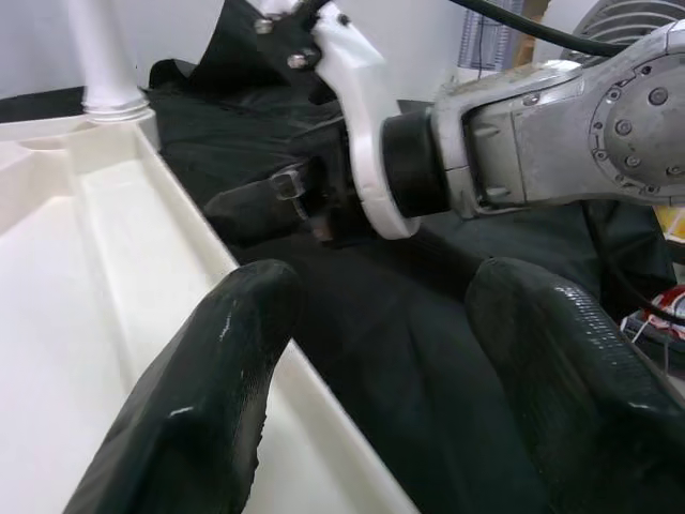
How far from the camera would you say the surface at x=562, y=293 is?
72 mm
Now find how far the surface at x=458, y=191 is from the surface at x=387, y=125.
42 mm
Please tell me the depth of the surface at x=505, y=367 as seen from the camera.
83 mm
